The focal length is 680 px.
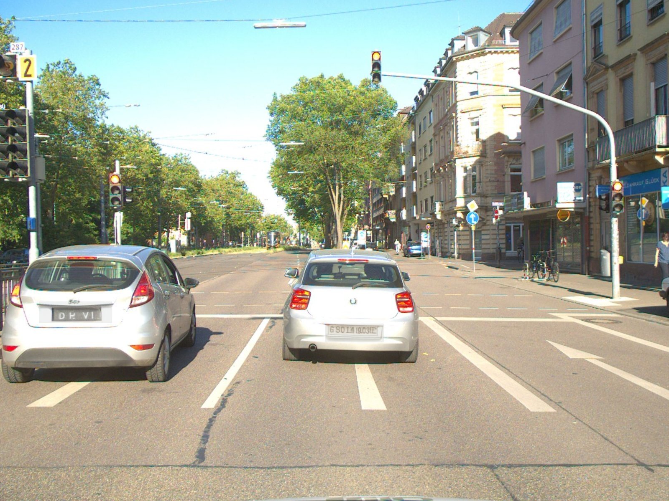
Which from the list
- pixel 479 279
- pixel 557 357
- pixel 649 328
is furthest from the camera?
pixel 479 279

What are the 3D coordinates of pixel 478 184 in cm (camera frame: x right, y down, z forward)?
(1112, -486, 5182)

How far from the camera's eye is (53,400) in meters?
6.53

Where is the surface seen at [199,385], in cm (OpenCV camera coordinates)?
(-147, 139, 734)

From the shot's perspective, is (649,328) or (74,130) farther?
(74,130)

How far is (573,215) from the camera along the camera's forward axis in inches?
1197

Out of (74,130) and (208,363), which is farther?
(74,130)

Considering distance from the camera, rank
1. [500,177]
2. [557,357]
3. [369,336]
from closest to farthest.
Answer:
[369,336]
[557,357]
[500,177]

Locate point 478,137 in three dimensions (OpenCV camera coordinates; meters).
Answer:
(11.06, -8.29, 51.77)

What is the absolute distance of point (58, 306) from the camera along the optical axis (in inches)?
276

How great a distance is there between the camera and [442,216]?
61257 mm

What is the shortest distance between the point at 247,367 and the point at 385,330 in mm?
1778

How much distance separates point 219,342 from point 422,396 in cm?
428

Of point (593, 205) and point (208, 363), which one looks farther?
point (593, 205)

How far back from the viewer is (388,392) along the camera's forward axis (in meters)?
7.21

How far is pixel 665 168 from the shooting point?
2248cm

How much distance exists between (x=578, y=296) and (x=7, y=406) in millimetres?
16424

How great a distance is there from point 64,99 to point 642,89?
5298cm

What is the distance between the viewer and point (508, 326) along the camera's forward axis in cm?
1267

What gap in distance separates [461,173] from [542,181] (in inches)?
723

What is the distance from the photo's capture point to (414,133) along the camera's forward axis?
78.2 metres

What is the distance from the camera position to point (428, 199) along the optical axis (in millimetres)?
70613

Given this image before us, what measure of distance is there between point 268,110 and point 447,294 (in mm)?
51896
